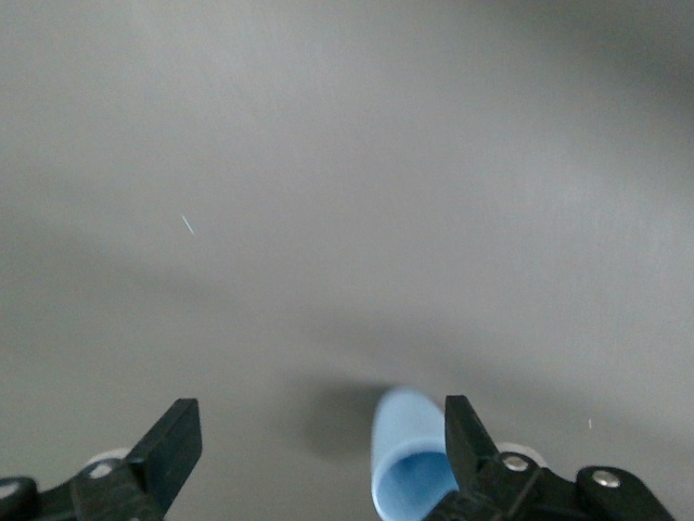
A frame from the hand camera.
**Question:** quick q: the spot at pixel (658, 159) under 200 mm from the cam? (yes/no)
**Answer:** no

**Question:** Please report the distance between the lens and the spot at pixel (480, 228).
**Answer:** roughly 375 mm

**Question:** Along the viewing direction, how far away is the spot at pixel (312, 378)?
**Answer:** roughly 397 mm

